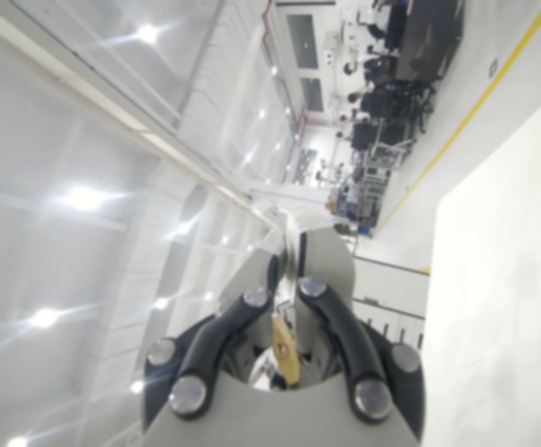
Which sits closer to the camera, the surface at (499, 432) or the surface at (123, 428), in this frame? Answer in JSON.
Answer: {"result": "surface at (499, 432)"}
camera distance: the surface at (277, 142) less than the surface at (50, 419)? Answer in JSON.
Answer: {"result": false}
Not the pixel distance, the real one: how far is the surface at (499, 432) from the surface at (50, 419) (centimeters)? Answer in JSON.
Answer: {"result_cm": 459}
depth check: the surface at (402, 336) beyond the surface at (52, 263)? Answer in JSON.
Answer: {"result": false}
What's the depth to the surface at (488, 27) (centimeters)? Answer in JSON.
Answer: {"result_cm": 229}
